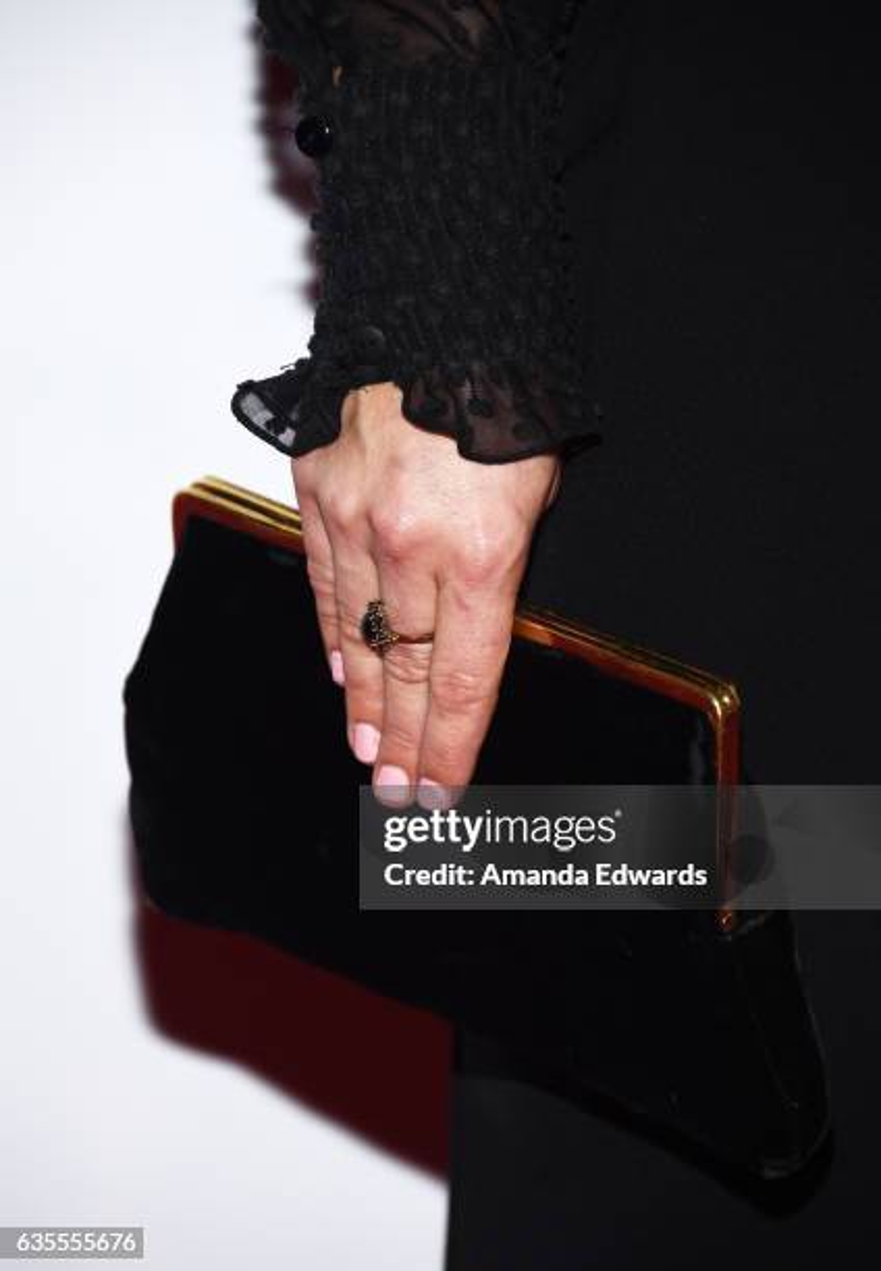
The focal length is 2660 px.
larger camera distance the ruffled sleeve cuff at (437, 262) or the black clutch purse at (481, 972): the black clutch purse
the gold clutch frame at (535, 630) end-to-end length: 21.8 cm
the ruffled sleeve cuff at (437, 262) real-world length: 12.6 cm
